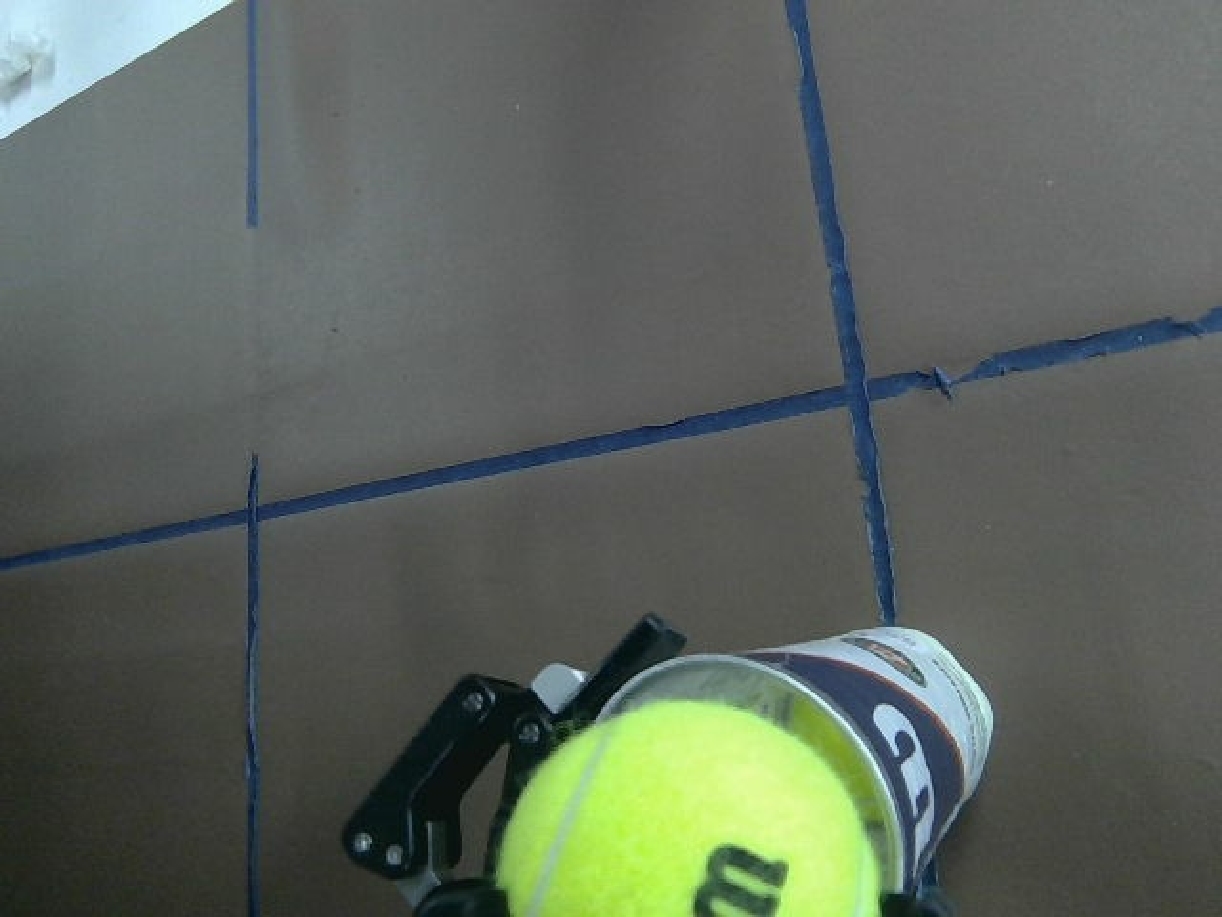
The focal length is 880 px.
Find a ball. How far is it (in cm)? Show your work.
Location: (684, 807)
Endpoints: (514, 809), (854, 809)
Span in pixels = 854 - 514 = 340 px
True span ≈ 5.4 cm
Distance = focal length * true span / span in pixels = 880 * 5.4 / 340 = 14.0 cm
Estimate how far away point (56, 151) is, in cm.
77.2
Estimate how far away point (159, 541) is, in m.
0.628
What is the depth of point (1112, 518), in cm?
35.1
